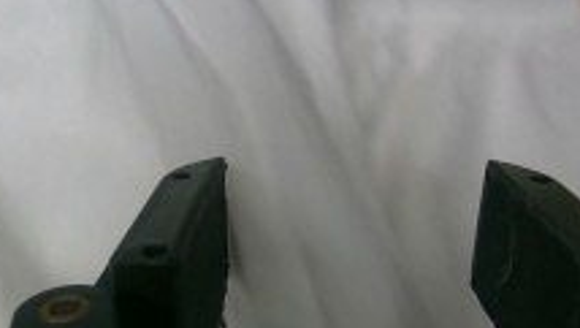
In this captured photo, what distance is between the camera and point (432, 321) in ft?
0.38

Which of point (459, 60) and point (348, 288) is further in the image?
point (459, 60)

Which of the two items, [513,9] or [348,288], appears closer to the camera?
[348,288]

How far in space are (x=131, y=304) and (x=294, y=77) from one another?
0.10 meters

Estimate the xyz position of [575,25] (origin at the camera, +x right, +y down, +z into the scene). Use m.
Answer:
(0.085, -0.041, 0.175)

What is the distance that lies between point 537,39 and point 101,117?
0.13 metres

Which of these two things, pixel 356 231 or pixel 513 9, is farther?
pixel 513 9

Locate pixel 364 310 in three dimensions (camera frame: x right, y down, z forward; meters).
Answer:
(0.015, 0.030, 0.120)

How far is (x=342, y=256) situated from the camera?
5.03 inches

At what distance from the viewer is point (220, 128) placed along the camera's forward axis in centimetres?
15.3

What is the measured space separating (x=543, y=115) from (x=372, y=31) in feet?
0.17

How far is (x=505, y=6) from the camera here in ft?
0.58

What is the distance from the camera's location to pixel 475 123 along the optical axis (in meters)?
0.16

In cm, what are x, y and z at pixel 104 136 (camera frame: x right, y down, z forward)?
(-5.1, -0.7, 16.2)

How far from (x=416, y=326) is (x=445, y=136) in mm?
56

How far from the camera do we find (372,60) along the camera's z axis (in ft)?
0.55

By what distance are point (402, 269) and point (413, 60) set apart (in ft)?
0.22

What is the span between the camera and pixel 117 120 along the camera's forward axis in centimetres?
16.3

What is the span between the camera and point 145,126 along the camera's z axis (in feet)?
0.53

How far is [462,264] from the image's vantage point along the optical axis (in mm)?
126

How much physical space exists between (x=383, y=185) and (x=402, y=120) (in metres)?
0.03
